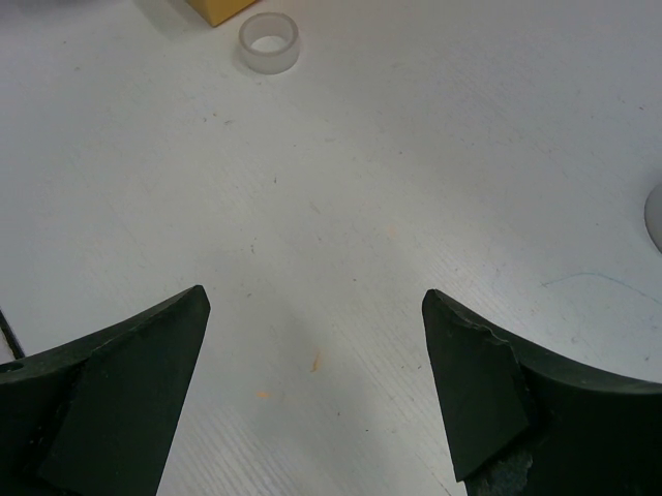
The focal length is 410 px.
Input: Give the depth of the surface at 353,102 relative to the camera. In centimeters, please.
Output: Approximately 33.3 centimeters
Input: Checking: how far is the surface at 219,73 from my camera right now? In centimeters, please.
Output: Approximately 34.1 centimeters
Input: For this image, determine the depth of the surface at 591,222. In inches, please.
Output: Approximately 11.7 inches
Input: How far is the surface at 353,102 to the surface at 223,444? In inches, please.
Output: Approximately 10.6 inches
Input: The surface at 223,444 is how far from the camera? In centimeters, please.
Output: Approximately 24.0 centimeters
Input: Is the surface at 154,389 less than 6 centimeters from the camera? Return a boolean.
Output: False
